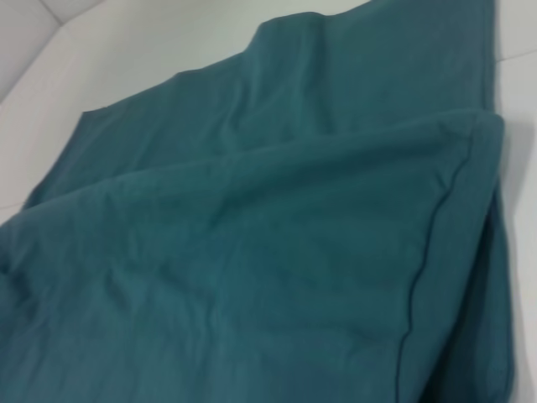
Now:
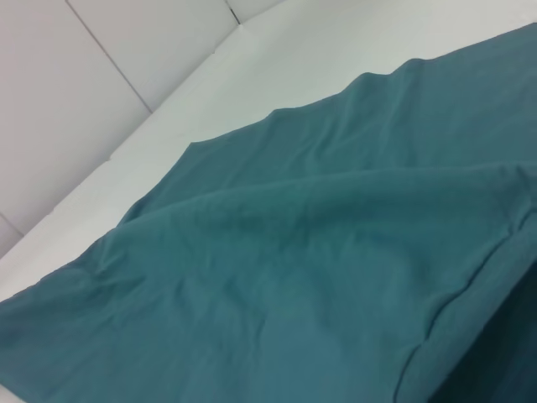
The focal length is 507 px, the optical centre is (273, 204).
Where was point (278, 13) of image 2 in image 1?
[104, 15]
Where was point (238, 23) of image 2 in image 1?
[59, 22]
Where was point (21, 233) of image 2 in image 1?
out of view
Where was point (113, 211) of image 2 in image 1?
out of view
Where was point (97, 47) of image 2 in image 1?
out of view
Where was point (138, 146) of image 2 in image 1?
out of view
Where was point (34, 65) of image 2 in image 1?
out of view
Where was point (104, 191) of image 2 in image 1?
out of view
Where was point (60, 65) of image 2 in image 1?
out of view
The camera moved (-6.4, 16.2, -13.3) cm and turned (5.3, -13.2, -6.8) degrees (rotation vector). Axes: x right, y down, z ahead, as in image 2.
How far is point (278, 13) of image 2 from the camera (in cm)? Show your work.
Match in image 1: (104, 15)
Lens distortion: small
Corrected for the turn = (104, 15) rotated by (-5.3, 13.2, 6.8) degrees = (248, 63)
Shift in y = 63 − 13 = 50 px
Pixels from centre = 63 − 204 = -141 px
Depth = (focal length × move down − pixels from centre × move ahead) ÷ shift = (507 × 16.2 − (-141) × (-13.3)) ÷ 50 = (8213.4 − 1875.3) ÷ 50 = 6338.1 ÷ 50 = 126.8 cm
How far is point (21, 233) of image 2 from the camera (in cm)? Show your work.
Match in image 1: out of view, so can't triangulate
Depth ≈ 100.3 cm
